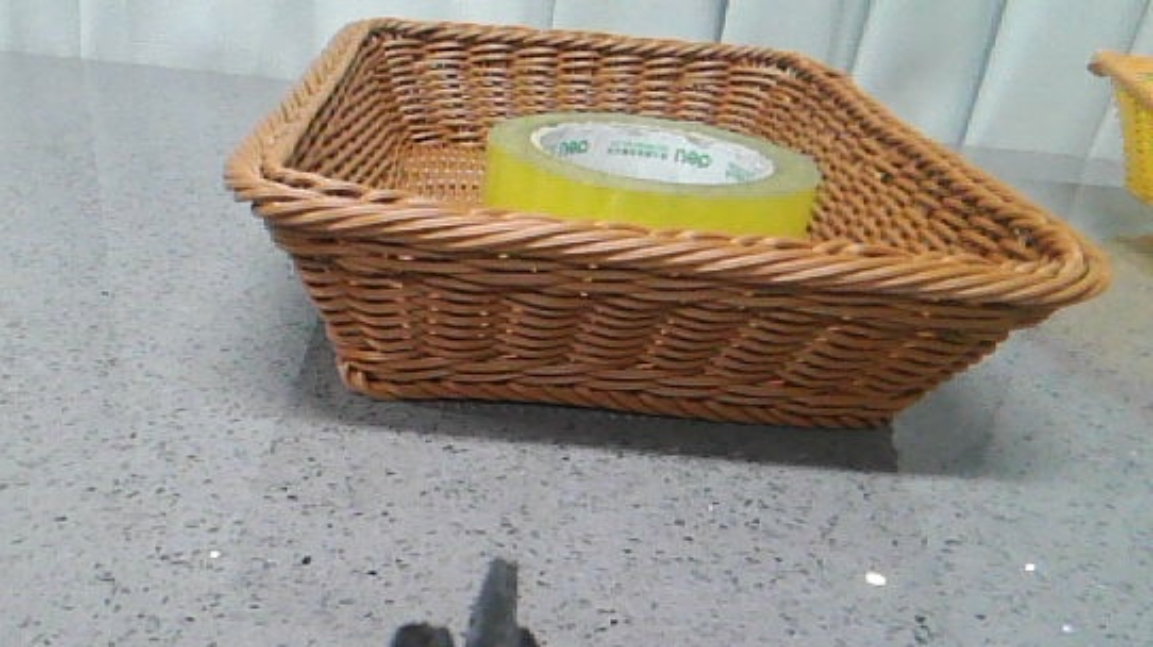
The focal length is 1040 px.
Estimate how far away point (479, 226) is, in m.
0.256
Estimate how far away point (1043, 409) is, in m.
0.354
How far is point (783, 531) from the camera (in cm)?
27.2
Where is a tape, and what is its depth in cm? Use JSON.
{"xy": [758, 186], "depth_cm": 32.0}
